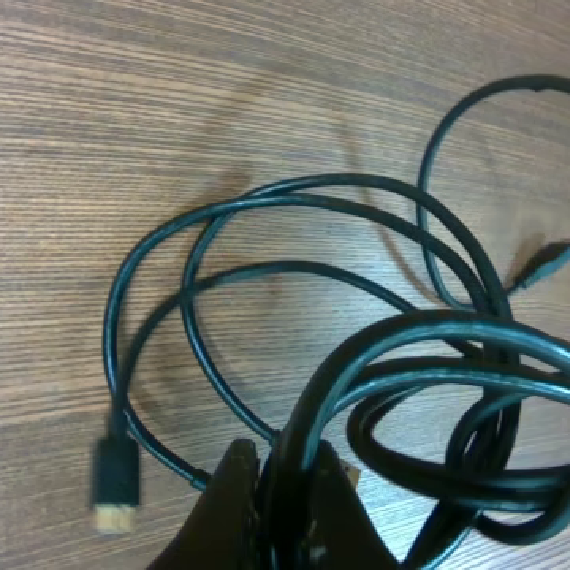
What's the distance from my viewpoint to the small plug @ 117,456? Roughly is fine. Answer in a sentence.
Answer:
Measured from the camera, the small plug @ 117,456 is 9 inches away.
